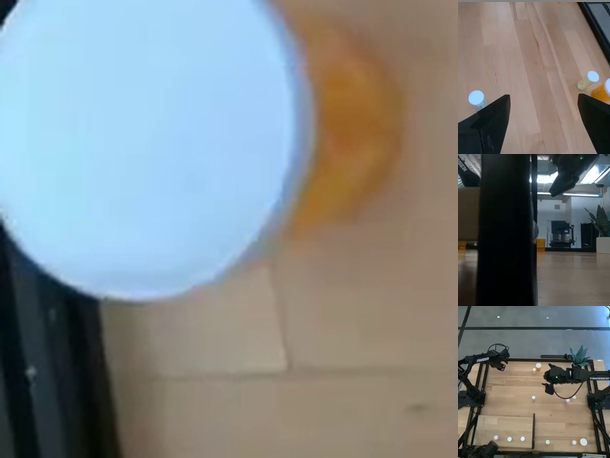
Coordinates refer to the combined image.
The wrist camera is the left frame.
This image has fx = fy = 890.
The spot at pixel <124, 144> is how far from the camera? -> about 11.3 centimeters
For the log: distance between the orange bottle located at <160, 127> and the spot at pixel <336, 294>? -> about 7.4 centimeters
Tell me which of the orange bottle located at <160, 127> and the spot at pixel <437, 250> sits nearer to the lens. -> the orange bottle located at <160, 127>
Distance of the spot at pixel <445, 220> from the lens? -> about 16.5 centimeters
Measure how much further back the spot at pixel <116, 377> is relative to the spot at pixel <456, 374>. -> about 2.8 centimeters
distance from camera to the spot at pixel <26, 349>? -> about 18.0 centimeters
Could you estimate how far the spot at pixel <336, 294> is from the camera? -> about 17.4 centimeters
Between the spot at pixel <445, 220> and the spot at pixel <116, 377>, what's the distance? -> about 7.7 centimeters
